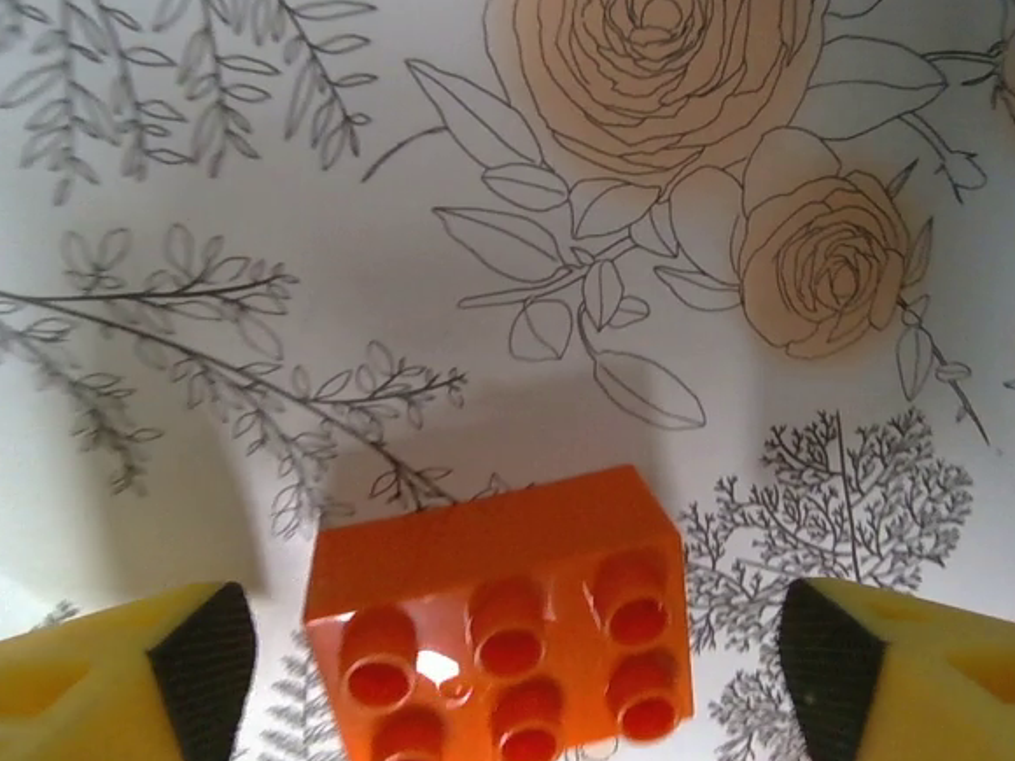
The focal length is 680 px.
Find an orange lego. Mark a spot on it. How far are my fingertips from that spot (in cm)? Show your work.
Where the fingertips would meet: pixel (514, 610), depth ~ 9.4 cm
Orange lego: pixel (504, 630), depth ~ 8.5 cm
Ahead = object depth - fingertip depth = 8.5 - 9.4 = -0.9 cm
Right of the fingertips ~ -0.1 cm
Down from the fingertips ~ -0.1 cm
Straight-line distance = sqrt(ahead**2 + right**2 + down**2) = sqrt((-0.9)**2 + (-0.1)**2 + (-0.1)**2) = 0.9 cm
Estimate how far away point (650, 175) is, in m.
0.088
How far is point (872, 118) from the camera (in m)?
0.090
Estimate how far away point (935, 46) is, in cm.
8.8
